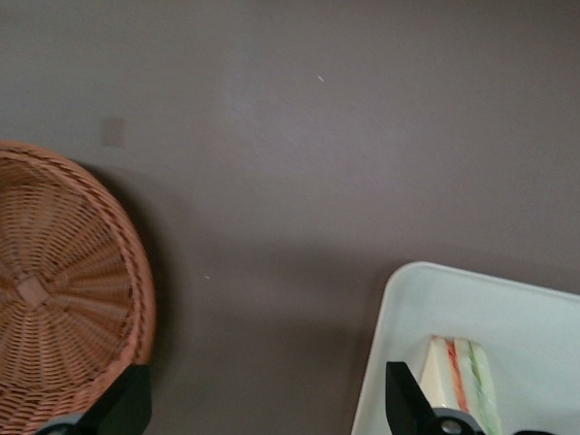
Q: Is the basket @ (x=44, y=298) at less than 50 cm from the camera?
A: yes
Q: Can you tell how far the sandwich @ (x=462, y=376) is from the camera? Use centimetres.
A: 35.1
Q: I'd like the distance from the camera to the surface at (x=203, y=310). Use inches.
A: 15.9
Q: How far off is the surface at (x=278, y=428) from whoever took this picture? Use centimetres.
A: 40.3
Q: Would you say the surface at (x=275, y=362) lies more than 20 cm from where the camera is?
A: yes
